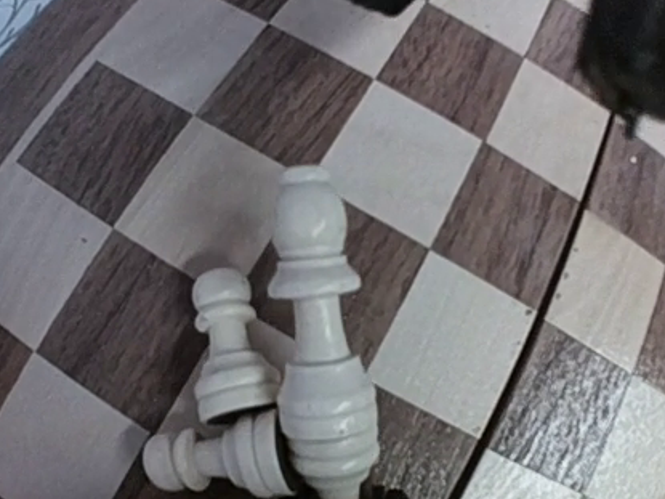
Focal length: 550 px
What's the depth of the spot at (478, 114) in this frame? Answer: About 12.5 cm.
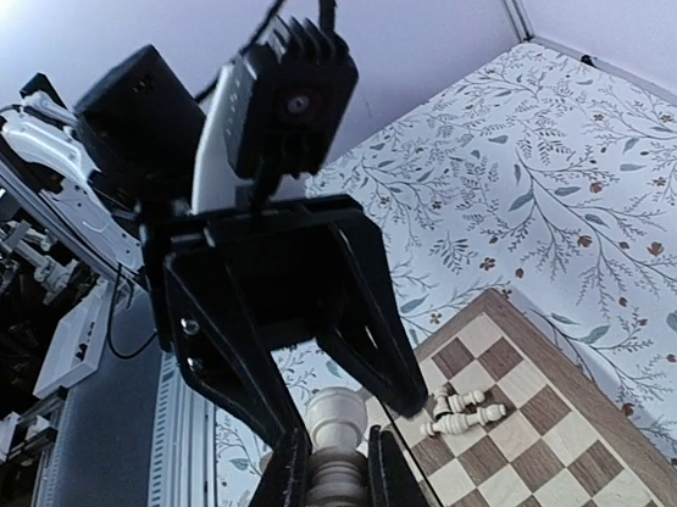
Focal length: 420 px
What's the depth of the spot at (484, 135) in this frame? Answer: About 55.2 cm.
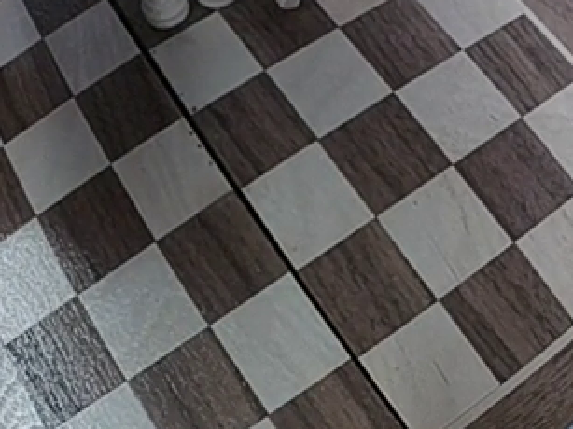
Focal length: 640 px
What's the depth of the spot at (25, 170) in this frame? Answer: About 20.0 cm.
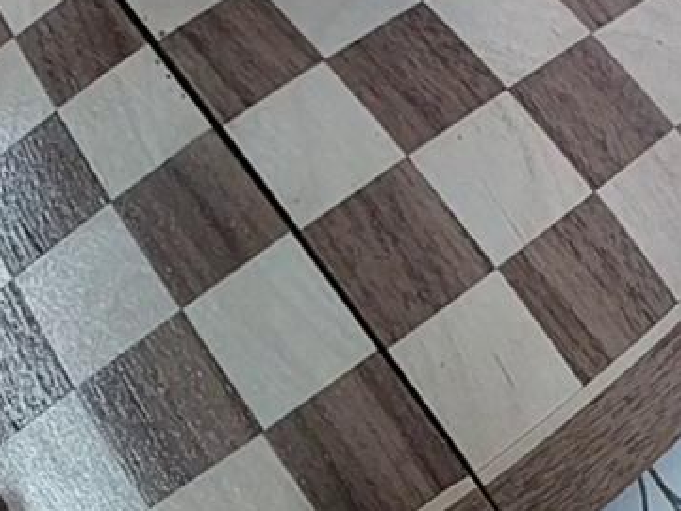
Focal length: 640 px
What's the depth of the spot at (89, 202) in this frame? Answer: About 13.8 cm.
